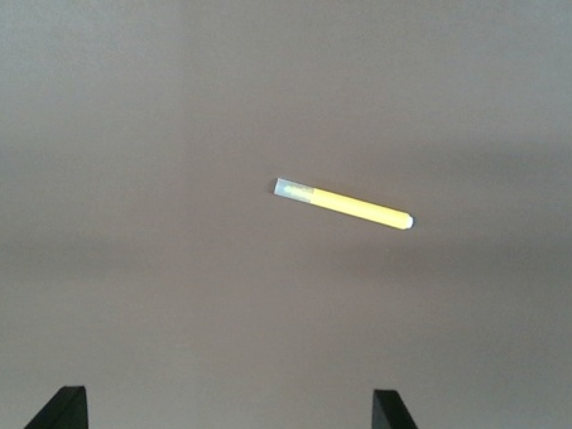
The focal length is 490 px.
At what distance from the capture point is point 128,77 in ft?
1.403

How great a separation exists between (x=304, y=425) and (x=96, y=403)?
235 millimetres

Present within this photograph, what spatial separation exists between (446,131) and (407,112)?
1.56 inches

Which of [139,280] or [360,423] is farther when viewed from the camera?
[360,423]

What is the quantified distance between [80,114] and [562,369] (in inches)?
21.46

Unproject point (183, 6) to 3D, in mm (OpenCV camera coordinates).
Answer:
(-86, -175, 410)

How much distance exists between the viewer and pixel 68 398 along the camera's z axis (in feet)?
0.444

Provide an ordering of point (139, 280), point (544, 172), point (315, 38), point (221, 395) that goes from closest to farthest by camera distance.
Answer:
point (315, 38) → point (544, 172) → point (139, 280) → point (221, 395)

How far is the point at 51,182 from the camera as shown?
457 millimetres

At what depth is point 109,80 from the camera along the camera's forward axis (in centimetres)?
42.8

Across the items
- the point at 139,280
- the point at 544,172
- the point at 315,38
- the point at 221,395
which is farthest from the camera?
the point at 221,395

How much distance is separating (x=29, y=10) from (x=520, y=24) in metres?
0.416

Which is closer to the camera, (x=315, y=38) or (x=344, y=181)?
(x=315, y=38)

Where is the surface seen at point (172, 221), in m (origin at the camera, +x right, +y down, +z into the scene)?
(-0.110, 0.007, 0.468)

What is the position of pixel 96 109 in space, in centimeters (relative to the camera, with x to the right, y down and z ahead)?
(-17.1, -9.5, 43.6)

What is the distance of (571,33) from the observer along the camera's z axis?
1.367 feet

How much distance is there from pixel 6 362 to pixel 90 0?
0.388 meters

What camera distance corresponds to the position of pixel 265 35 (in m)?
0.417

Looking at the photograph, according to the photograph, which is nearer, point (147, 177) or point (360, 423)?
point (147, 177)

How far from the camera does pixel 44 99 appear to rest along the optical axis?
433 millimetres

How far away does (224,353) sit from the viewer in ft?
1.682

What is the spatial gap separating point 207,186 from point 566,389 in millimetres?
433

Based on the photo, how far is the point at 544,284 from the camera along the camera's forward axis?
19.13 inches
